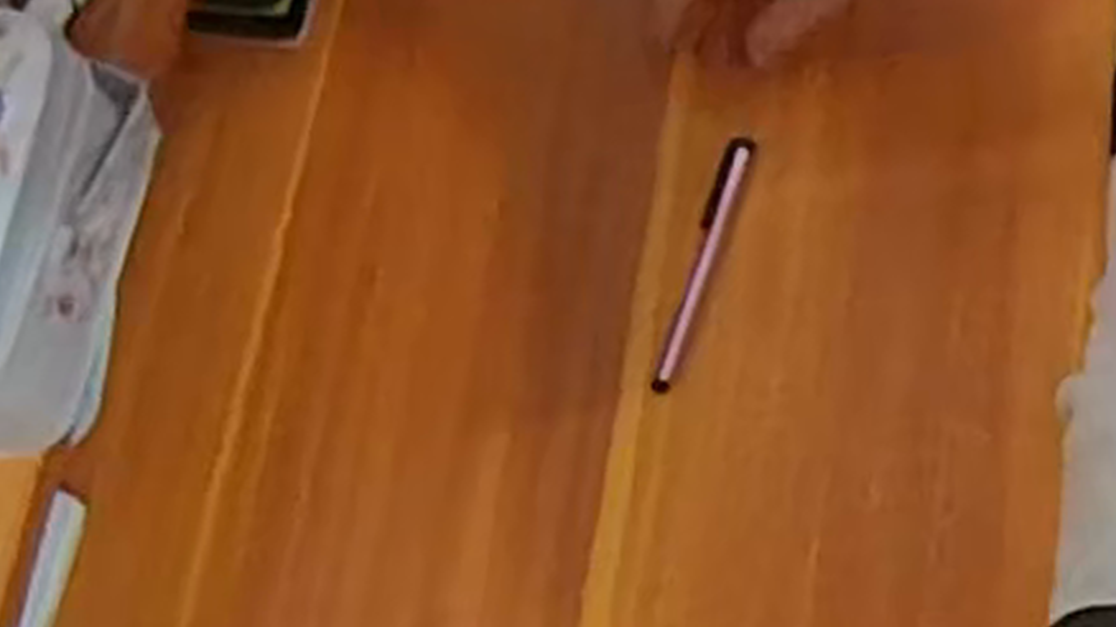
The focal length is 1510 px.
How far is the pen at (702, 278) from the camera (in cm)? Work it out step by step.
Edges: (745, 136), (660, 395)
Real size parallel to the image plane ~ 10.0 cm
Size in pixels = sqrt((745 - 660)**2 + (395 - 136)**2) = 273 px
Distance = focal length * real size / size in pixels = 1510 * 10.0 / 273 = 55.3 cm
